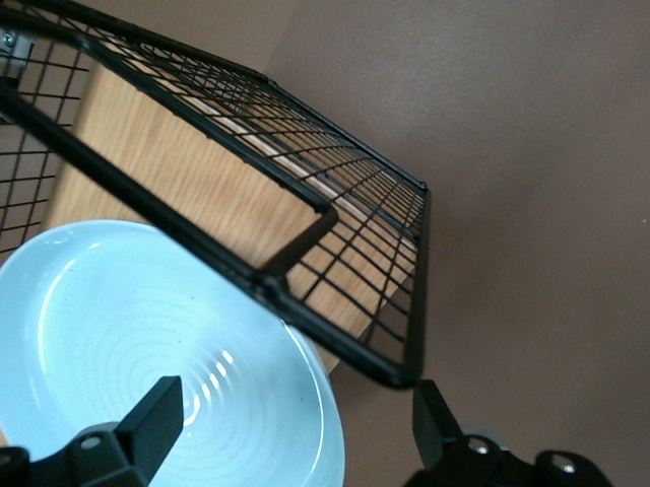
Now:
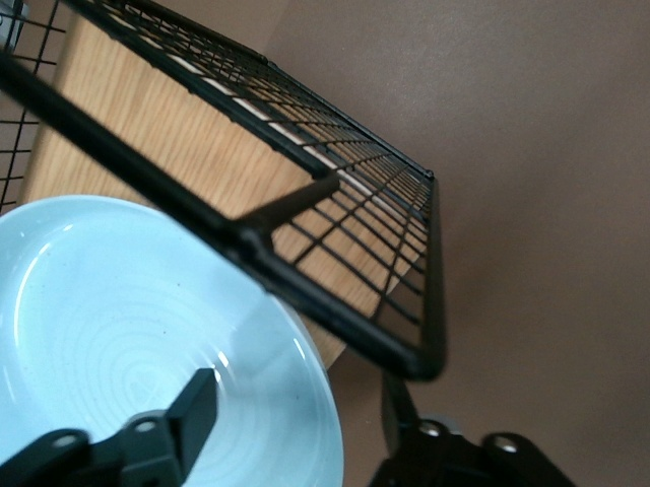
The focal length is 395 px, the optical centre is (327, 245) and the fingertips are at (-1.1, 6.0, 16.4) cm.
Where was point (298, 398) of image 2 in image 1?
[303, 400]
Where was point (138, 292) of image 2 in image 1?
[155, 306]
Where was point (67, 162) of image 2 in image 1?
[88, 188]
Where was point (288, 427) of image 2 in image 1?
[294, 427]
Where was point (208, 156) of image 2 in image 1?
[219, 182]
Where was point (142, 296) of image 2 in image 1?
[159, 310]
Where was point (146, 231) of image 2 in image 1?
[162, 251]
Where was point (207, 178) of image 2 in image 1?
[218, 202]
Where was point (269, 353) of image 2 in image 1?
[276, 359]
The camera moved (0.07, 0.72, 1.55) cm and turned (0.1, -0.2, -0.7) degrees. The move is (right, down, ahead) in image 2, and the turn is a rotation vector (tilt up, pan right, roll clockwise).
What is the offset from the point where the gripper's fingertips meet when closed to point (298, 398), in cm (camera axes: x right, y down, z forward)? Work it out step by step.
Same point in image 1: (303, 400)
Lens distortion: small
Corrected for the turn = (303, 400) rotated by (-0.1, 0.2, 0.7) degrees = (302, 400)
Parallax in x = 302 - 298 = 4 px, too small to triangulate
Depth by eye ≈ 15.3 cm
Right of the camera = (x - centre x) * depth / focal length = (298 - 327) * 15.3 / 395 = -1.1 cm
Down from the camera = (y - centre y) * depth / focal length = (398 - 245) * 15.3 / 395 = 5.9 cm
From the fingertips = (right, down, depth) - fingertips = (-1.1, 5.9, 15.3) - (-1.1, 6.0, 16.4) = (0.0, -0.1, -1.1) cm
Would closing now pinch that exact spot? yes
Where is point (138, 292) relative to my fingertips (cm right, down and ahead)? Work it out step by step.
Same point in image 1: (155, 306)
Lens distortion: small
Corrected for the turn = (155, 306) rotated by (-0.1, 0.2, 0.7) degrees = (156, 305)
Parallax in x = 156 - 138 = 18 px
Pixels from centre = 156 - 327 = -171 px
Depth = (focal length * move right - pixels from centre * move ahead) / parallax = (395 * 0.07 - (-171) * 1.55) / 18 = (27.65 - (-265.05)) / 18 = 292.7 / 18 = 16.3 cm
Right of the camera = (x - centre x) * depth / focal length = (138 - 327) * 16.3 / 395 = -7.8 cm
Down from the camera = (y - centre y) * depth / focal length = (292 - 245) * 16.3 / 395 = 1.9 cm
From the fingertips = (right, down, depth) - fingertips = (-7.8, 1.9, 16.3) - (-1.1, 6.0, 16.4) = (-6.7, -4.1, -0.1) cm
Would closing now pinch that exact spot? no
